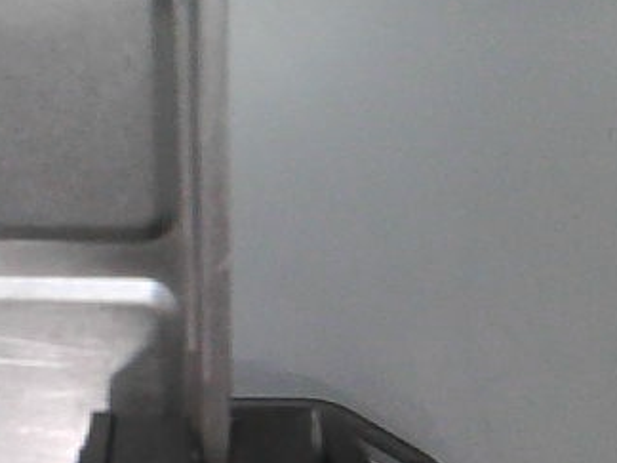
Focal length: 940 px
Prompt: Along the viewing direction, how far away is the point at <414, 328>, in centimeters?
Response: In this image, the depth of the point at <414, 328> is roughly 98.4 centimeters.

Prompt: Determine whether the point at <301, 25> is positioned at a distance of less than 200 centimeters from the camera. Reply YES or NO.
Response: YES.

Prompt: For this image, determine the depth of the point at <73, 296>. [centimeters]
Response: Along the camera's viewing axis, the point at <73, 296> is 14.1 centimeters out.

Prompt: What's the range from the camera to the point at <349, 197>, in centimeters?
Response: The point at <349, 197> lies at roughly 100.4 centimeters from the camera.

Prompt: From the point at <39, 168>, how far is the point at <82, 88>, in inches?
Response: In the real scene, the point at <39, 168> and the point at <82, 88> are separated by 0.6 inches, point to point.

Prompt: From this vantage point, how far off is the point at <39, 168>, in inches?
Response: The point at <39, 168> is at a depth of 5.3 inches.

